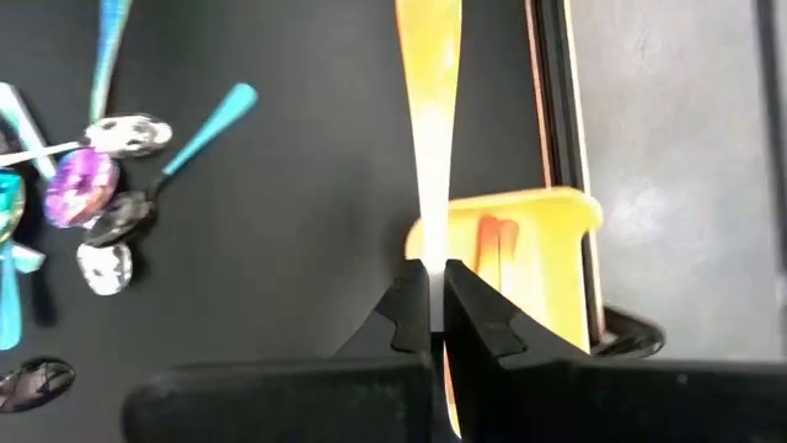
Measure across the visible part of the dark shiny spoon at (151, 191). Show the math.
True size ≈ 16.9 cm
Edges: (93, 246), (256, 93)
Size in pixels = sqrt((256 - 93)^2 + (246 - 93)^2) = 224 px
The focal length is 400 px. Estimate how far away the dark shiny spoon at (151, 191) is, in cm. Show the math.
Distance = focal length * true size / size in pixels = 400 * 16.9 / 224 = 30.2 cm
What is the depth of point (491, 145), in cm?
35.3
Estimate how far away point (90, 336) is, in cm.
31.9
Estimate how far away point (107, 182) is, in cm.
30.2
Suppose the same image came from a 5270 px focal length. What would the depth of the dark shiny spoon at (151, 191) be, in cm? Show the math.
Distance = focal length * true size / size in pixels = 5270 * 16.9 / 224 = 397.6 cm
